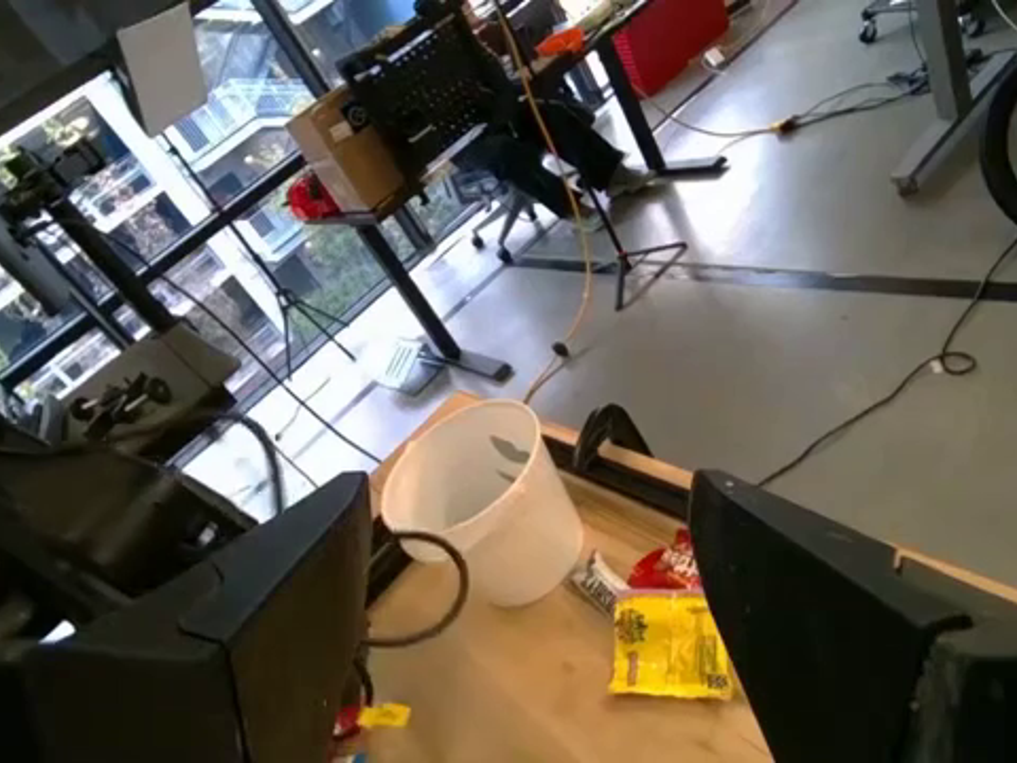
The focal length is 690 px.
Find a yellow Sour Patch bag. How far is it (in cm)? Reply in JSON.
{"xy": [670, 664], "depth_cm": 44.6}
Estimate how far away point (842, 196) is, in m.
2.358
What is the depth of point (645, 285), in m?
2.597
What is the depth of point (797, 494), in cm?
155.6
